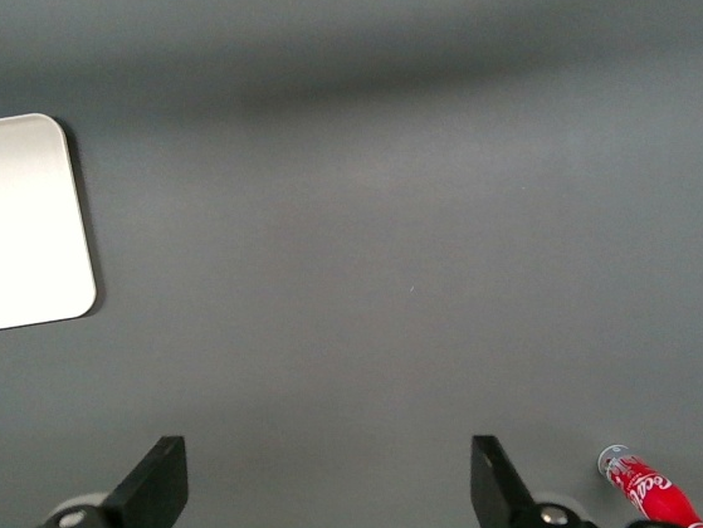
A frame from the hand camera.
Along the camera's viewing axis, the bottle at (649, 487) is 0.558 m out.
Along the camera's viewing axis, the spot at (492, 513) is 0.112 m out.
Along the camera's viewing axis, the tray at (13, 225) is 0.632 m out.
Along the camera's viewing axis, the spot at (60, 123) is 0.629 m out.
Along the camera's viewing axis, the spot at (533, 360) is 0.652 m out.
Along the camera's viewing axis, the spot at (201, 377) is 0.647 m out.
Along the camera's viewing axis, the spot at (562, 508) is 0.095 m out.
